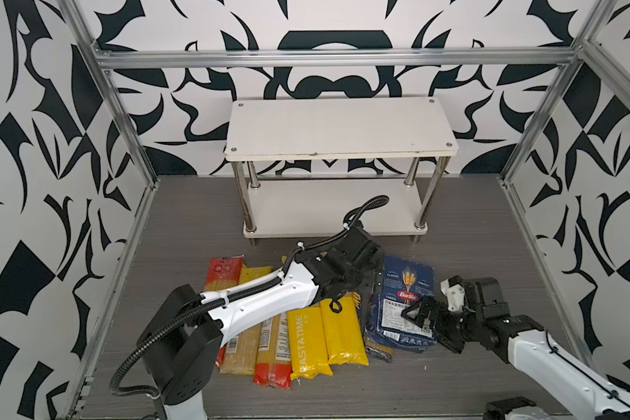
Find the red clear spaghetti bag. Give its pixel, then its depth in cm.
(273, 368), 81.4 cm
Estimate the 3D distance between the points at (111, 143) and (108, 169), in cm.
8.3
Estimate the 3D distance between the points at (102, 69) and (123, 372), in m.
0.842
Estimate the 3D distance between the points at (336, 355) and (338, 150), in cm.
43.7
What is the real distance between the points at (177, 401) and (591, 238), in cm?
96.3
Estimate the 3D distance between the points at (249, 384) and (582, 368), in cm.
61.5
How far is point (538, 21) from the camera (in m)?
0.904
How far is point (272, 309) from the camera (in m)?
0.545
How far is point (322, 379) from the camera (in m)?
0.808
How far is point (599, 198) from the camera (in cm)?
88.2
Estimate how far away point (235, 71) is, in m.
0.994
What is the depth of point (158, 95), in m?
1.044
